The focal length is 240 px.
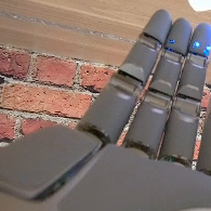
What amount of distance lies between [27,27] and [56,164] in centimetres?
42.1

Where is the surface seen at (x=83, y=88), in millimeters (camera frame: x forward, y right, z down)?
(652, -44, -39)

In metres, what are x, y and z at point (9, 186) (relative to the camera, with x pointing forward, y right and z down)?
(0.067, -0.020, 0.017)

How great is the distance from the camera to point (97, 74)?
652 mm

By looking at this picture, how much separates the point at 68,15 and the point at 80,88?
1.026 feet

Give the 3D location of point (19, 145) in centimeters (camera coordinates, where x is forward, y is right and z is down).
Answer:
(7.9, -2.2, 1.0)

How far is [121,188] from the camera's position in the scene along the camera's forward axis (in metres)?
0.065

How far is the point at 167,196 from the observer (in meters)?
0.062

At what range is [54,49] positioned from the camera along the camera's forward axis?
589 millimetres

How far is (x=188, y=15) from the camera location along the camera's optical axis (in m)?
0.247

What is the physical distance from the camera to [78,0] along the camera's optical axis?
288 millimetres

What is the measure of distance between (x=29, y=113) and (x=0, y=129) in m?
0.064

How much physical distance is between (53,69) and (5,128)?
0.156 meters

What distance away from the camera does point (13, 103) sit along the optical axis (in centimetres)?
65.5

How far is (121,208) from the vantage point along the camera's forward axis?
0.061 meters

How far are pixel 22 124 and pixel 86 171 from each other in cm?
60.8

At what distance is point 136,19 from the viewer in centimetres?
29.8

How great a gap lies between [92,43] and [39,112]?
0.249 metres
